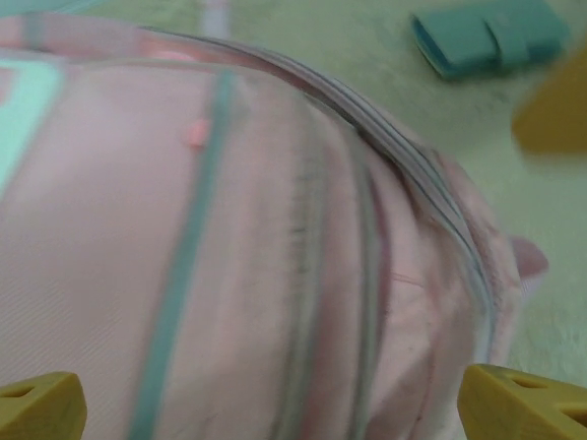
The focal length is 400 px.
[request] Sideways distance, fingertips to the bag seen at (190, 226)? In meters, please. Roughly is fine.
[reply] Left by 0.03m
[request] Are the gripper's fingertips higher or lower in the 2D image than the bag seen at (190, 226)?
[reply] Lower
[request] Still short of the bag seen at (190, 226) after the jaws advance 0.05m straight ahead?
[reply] Yes
